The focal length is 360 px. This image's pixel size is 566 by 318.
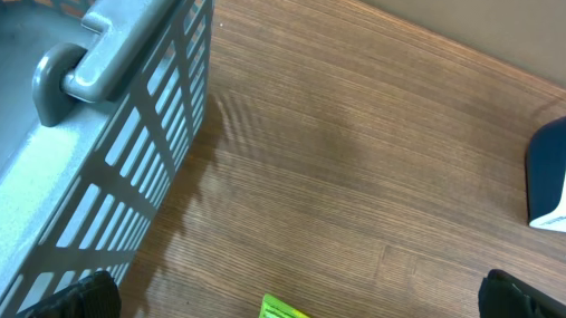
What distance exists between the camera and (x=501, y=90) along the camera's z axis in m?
0.45

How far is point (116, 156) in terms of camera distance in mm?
164

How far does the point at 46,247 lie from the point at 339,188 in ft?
0.96

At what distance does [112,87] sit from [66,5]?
0.31 metres

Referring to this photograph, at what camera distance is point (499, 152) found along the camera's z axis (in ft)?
1.38

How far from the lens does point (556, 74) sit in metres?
0.45

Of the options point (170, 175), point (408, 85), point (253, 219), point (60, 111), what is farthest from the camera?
point (408, 85)

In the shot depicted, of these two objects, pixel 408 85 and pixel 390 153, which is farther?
pixel 408 85

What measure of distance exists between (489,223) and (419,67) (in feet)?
0.67

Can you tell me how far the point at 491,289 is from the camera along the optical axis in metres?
0.09

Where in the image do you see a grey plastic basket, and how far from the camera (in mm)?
[111, 117], 133 mm

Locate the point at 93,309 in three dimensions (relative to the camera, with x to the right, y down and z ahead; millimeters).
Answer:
(-44, 35, 86)

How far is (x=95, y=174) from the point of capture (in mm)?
144

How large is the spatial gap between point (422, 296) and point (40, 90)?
1.199 ft

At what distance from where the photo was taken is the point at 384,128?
0.41 m

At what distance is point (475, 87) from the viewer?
17.45 inches

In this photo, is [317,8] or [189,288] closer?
[189,288]

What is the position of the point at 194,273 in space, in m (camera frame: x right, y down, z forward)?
(-0.083, 0.108, 0.344)
